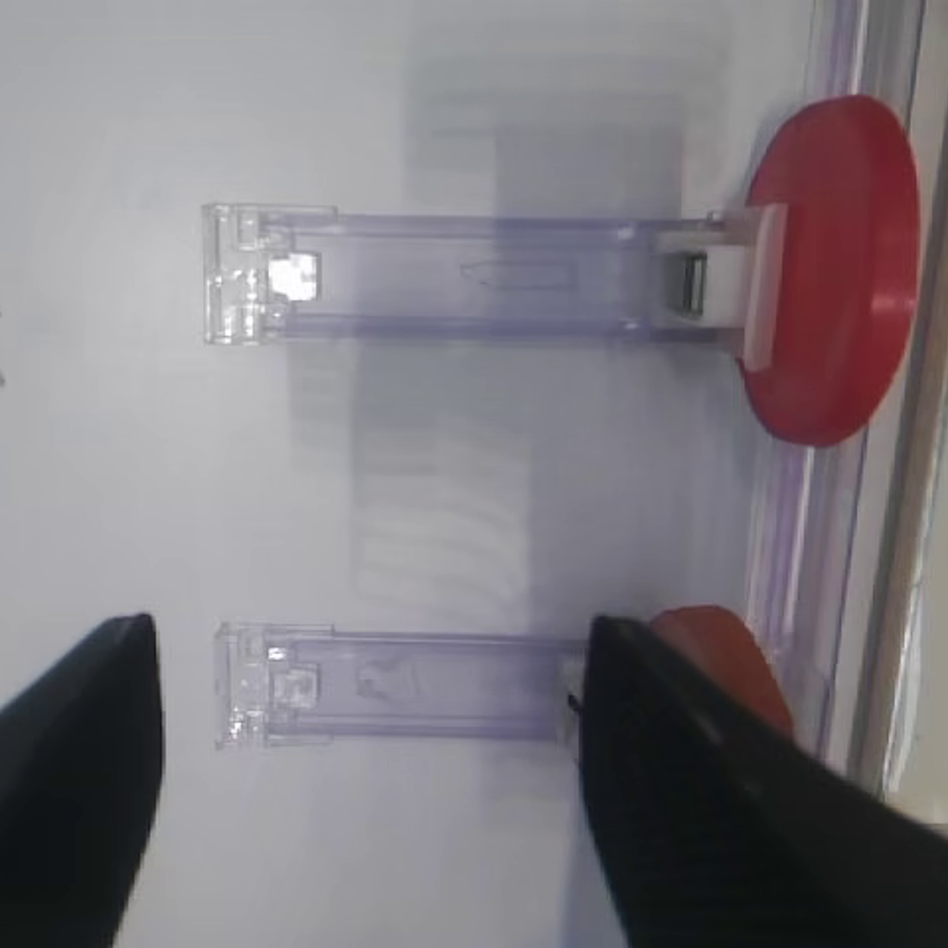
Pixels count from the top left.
Can you estimate how long the red slice seen at x=834, y=267 is?
3.0 inches
From the camera, how far is the red slice seen at x=834, y=267?
8.2 inches
